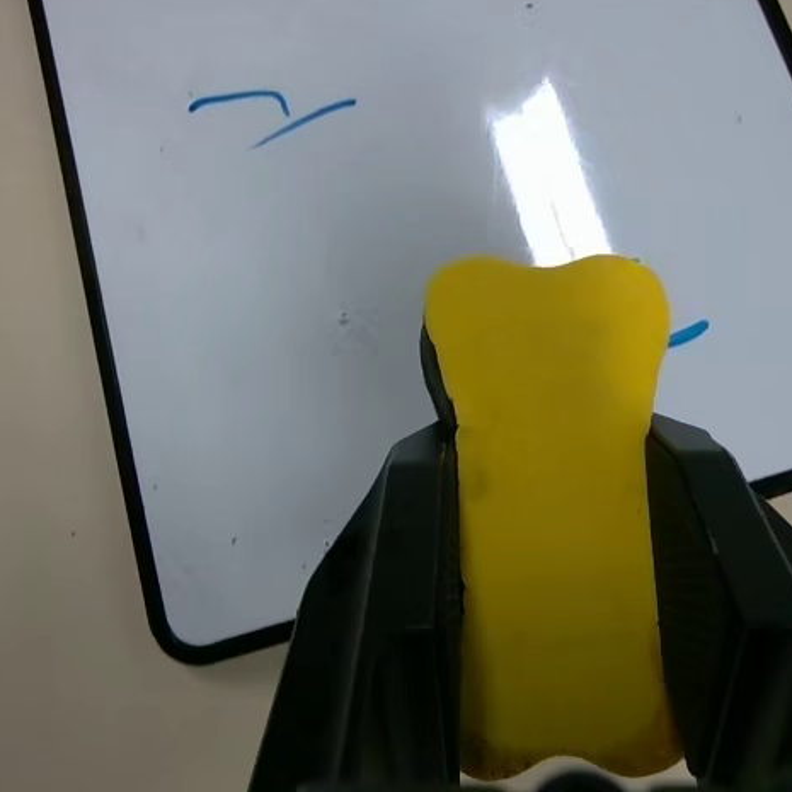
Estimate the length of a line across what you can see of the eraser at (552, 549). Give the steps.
Real size ~ 6.2 cm
Endpoints: (545, 268), (558, 753)
Apparent size = sqrt((558 - 545)**2 + (753 - 268)**2) = 485 px
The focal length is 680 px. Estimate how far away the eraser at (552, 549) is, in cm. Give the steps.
Distance = focal length * real size / apparent size = 680 * 6.2 / 485 = 8.7 cm
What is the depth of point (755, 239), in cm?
19.6
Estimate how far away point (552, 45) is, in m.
0.211
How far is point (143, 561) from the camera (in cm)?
19.3
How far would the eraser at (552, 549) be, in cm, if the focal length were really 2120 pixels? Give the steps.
Distance = focal length * real size / apparent size = 2120 * 6.2 / 485 = 27.1 cm
